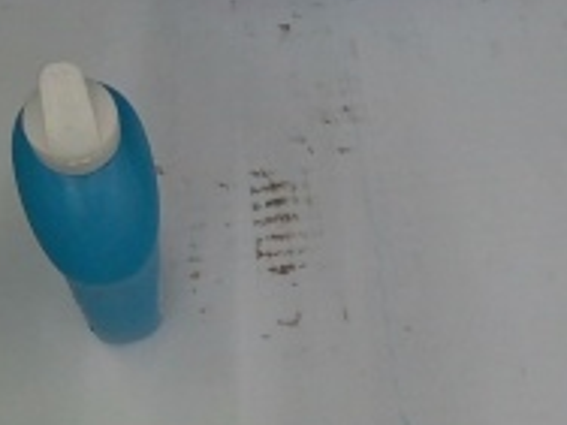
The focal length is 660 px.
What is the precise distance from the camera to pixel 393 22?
0.494m

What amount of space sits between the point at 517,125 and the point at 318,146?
0.143 metres

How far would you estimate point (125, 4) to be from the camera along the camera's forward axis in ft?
1.527

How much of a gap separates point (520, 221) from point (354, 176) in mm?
113

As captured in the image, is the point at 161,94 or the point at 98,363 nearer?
the point at 98,363

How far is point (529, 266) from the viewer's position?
43.9 centimetres

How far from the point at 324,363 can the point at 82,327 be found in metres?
0.146

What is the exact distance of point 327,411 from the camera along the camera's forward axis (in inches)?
15.12

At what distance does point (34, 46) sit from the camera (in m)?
0.443

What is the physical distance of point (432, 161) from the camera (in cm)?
45.7

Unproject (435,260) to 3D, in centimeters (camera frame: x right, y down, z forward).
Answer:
(9.6, 3.1, 43.0)

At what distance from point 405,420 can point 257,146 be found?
0.643 feet

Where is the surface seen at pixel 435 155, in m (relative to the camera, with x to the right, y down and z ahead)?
(0.101, -0.038, 0.459)

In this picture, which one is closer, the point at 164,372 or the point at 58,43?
the point at 164,372

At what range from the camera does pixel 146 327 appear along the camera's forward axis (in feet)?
1.178

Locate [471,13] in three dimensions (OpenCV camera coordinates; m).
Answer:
(0.137, -0.146, 0.508)

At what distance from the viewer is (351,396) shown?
39.0 centimetres

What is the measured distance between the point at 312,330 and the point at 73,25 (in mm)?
266

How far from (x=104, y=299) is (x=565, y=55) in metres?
0.393

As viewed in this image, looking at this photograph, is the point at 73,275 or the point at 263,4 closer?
the point at 73,275

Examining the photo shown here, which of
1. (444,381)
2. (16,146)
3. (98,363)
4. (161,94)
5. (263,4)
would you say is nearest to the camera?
(16,146)

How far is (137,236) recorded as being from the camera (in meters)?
0.249

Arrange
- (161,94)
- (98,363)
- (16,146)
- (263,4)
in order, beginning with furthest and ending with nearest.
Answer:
(263,4) > (161,94) > (98,363) > (16,146)
